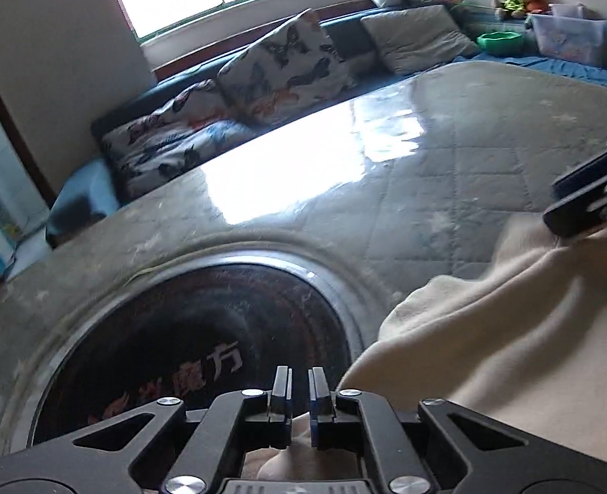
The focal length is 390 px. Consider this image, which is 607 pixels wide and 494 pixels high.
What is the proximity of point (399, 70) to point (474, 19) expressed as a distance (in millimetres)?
734

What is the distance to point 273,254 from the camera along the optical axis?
0.28 m

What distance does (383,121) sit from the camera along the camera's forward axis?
1.373 feet

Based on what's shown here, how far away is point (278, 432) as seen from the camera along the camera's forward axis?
9.5cm

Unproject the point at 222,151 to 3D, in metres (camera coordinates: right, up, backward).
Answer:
(-0.329, 0.396, -1.535)

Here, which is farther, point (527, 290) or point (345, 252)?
point (345, 252)

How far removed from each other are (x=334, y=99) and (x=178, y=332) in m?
1.70

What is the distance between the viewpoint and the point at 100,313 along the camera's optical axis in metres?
0.29

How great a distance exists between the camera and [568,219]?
0.571 ft

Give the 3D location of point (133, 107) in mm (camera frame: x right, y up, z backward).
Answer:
(-799, 681, -1636)

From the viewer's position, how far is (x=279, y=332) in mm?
213

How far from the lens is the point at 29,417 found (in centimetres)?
21.2

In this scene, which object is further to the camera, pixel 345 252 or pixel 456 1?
pixel 456 1

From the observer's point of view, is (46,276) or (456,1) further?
(456,1)

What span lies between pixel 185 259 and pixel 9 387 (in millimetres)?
200

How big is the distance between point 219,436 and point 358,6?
9.132 ft

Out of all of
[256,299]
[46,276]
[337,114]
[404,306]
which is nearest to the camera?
[404,306]

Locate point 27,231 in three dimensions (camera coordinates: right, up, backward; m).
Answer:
(-2.658, 0.216, -3.042)

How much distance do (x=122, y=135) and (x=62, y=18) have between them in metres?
0.74

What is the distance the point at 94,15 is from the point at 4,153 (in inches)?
93.62

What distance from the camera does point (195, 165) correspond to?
4.925 feet

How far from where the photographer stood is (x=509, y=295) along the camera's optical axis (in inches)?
5.71

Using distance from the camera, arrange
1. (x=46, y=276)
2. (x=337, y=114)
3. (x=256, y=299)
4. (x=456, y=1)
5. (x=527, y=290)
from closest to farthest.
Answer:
(x=527, y=290) < (x=256, y=299) < (x=46, y=276) < (x=337, y=114) < (x=456, y=1)
